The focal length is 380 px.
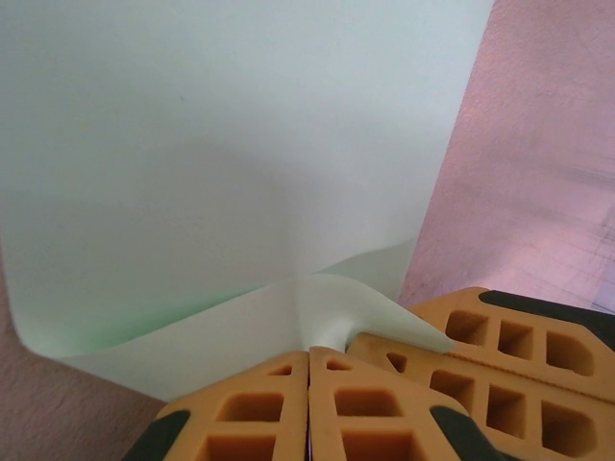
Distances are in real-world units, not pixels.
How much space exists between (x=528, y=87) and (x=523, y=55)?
1.5 centimetres

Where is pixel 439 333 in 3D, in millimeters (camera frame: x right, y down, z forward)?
(35, 27, 95)

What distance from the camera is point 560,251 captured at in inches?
10.34

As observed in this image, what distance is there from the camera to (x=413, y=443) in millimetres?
58

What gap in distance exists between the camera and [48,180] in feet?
0.16

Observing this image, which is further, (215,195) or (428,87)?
(428,87)

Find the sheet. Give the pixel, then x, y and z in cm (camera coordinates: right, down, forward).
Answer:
(221, 173), at (-1.4, -0.9, 6.4)

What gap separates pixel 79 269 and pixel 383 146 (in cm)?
6.8

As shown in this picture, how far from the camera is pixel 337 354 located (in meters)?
0.09

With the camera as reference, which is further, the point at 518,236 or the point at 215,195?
the point at 518,236

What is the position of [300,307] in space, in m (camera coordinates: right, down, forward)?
(-0.001, 0.019, 0.089)

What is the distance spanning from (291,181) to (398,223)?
44 millimetres

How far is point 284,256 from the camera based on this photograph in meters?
0.08

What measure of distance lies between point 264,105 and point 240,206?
1.9 centimetres

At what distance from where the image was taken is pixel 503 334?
10.3 cm

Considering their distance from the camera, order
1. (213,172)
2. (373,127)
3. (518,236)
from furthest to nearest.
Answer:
(518,236)
(373,127)
(213,172)

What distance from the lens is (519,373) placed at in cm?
8.8

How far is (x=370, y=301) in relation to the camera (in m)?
0.10
